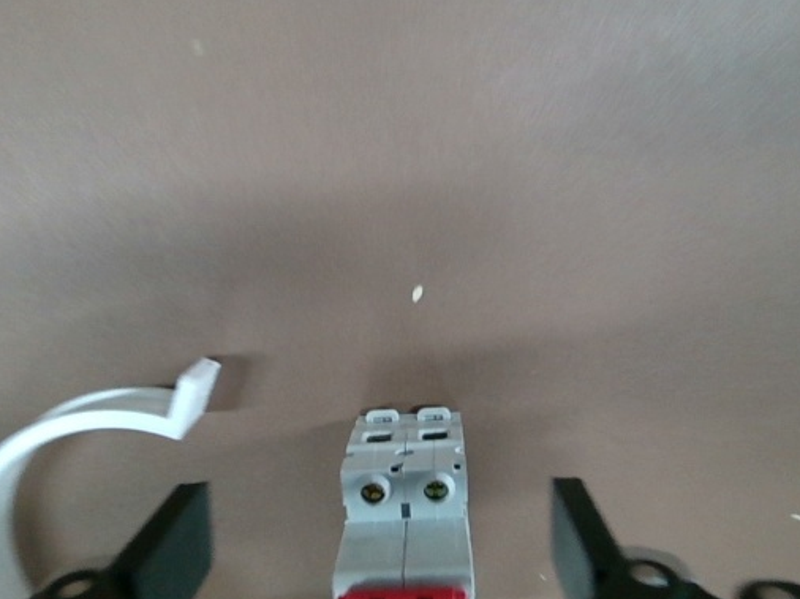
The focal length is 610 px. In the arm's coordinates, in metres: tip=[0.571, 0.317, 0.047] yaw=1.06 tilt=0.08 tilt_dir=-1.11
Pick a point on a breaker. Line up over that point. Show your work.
Breaker: at (403, 544)
Spot straight below the gripper: (382, 485)
Error right in the image ~ 0.007 m
Error up in the image ~ -0.012 m
Image right, in the arm's axes = (cos(yaw), sin(yaw)) = (cos(1.06), sin(1.06)) = (0.489, 0.872)
Image up, in the arm's axes = (-sin(yaw), cos(yaw)) = (-0.872, 0.489)
Move = error right * image right + error up * image up = 0.007 * (0.489, 0.872) + (-0.012) * (-0.872, 0.489) = (0.014, 0.000) m
Goal = tip + move = (0.571, 0.317) + (0.014, 0.000) = (0.585, 0.317) m
Distance to move = sqrt(0.014**2 + 0.000**2) = 0.014 m
Lined up to begin with (within 0.02 m)? 0.014 < 0.02, so yes
